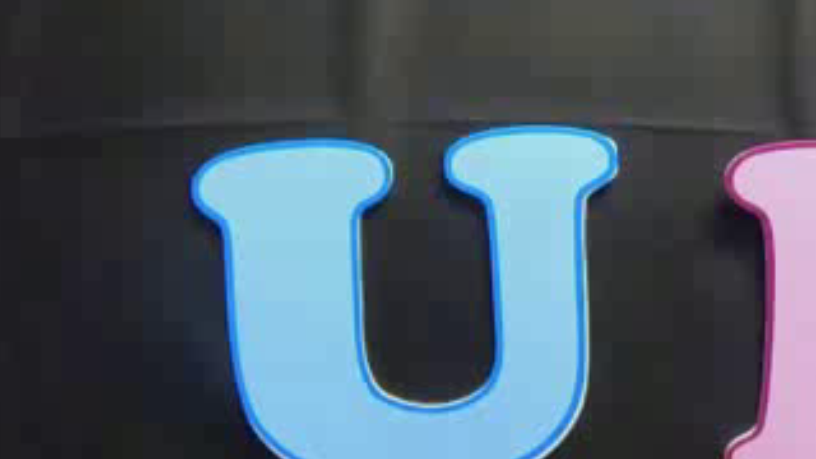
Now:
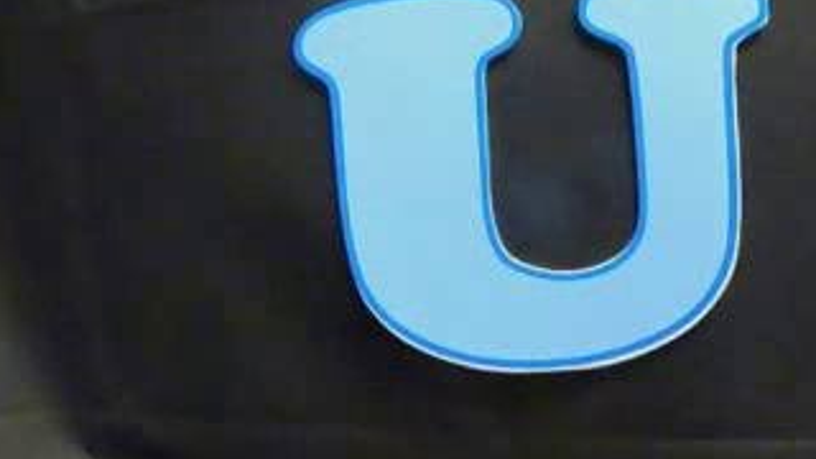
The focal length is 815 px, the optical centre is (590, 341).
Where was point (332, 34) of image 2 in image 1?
[226, 180]
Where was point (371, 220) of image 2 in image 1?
[257, 354]
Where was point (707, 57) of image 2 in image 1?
[560, 210]
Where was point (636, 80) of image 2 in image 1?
[495, 231]
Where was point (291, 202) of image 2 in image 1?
[188, 329]
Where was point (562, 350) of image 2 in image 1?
out of view
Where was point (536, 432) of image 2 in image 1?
out of view
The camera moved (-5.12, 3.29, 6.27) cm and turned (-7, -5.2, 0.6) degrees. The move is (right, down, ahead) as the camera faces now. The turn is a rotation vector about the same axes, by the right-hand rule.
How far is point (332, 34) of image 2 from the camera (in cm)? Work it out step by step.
Same point in image 1: (226, 180)
Lens distortion: too large to triangulate
Depth by eye ~ 52.4 cm
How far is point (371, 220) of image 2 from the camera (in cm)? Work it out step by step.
Same point in image 1: (257, 354)
Lens distortion: too large to triangulate
Depth by eye ~ 56.4 cm
